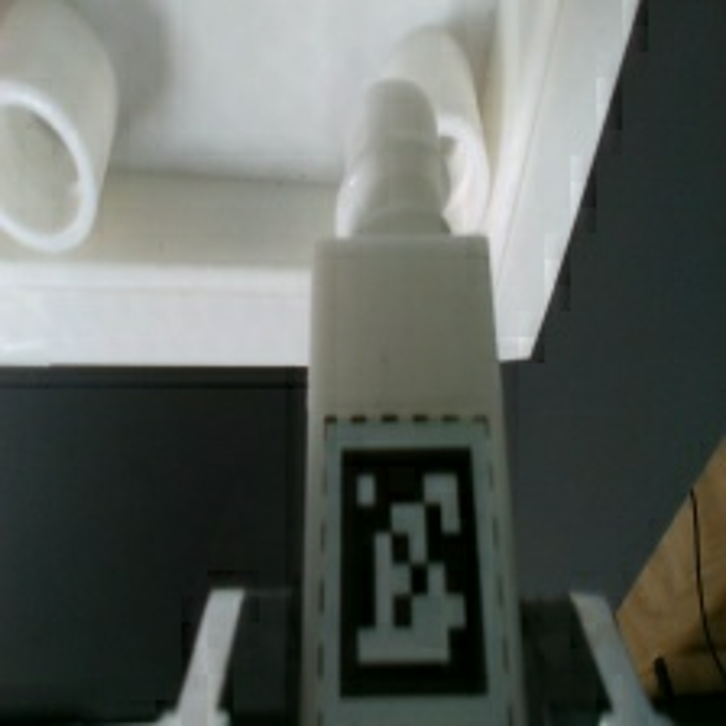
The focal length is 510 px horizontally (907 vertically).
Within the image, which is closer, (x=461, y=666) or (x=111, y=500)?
(x=461, y=666)

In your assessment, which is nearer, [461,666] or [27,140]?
[461,666]

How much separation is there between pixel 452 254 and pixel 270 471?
0.196 m

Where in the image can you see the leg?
(406, 358)

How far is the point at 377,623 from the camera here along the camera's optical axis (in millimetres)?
68

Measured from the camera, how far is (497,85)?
15.8 centimetres

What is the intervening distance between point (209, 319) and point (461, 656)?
0.125m

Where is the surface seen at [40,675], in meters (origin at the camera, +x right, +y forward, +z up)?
(-0.219, 0.342, -0.120)

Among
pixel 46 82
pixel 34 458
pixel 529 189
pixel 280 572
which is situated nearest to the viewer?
pixel 46 82

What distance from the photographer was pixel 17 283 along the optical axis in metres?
0.158

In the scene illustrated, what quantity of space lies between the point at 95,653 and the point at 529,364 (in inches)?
11.31

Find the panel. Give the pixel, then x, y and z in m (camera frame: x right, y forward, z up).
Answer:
[196, 267], at (-0.054, 0.161, 0.016)

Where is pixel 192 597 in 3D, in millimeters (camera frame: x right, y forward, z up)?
(-106, 310, -82)

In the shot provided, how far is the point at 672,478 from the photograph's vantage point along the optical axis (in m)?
0.292

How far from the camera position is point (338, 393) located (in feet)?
0.243

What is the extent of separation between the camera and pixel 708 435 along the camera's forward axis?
277 mm

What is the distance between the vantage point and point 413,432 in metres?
0.073

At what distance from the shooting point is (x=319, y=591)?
69 mm

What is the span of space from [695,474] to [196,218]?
281mm
